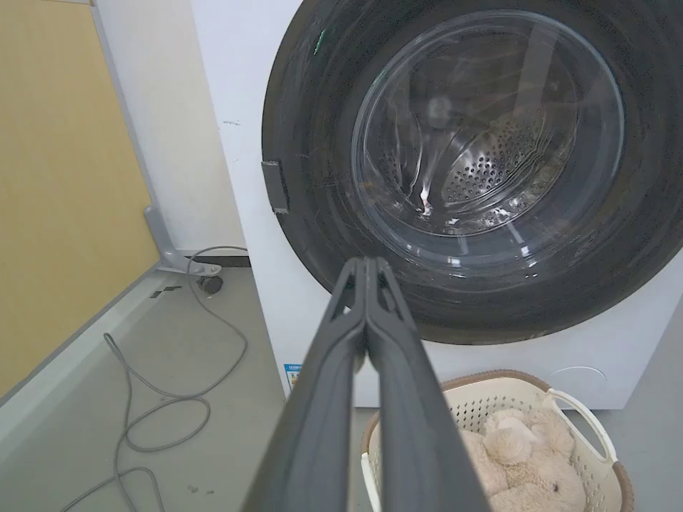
Prompt: depth from camera for the point at 674,222
Response: 34.2 centimetres

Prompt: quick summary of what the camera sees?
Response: A gripper points at a white front-loading washing machine with a round dark-rimmed door, with a basket holding a plush toy in front and a grey cable on the floor to the left.

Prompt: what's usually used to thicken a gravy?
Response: Flour or cornstarch

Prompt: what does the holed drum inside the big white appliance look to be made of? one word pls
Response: Metal

Prompt: Estimate depth: the point at 122,319.
Response: 101.4 centimetres

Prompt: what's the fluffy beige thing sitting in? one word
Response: Basket

Prompt: Now find how far the washing machine door at 669,177 is from the yellow panel at 15,200.
Response: 105.4 centimetres

Prompt: What distance separates the yellow panel at 15,200 from the camera?
Response: 70.2 centimetres

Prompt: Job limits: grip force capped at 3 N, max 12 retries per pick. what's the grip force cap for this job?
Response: The grip force is capped at 3 N.

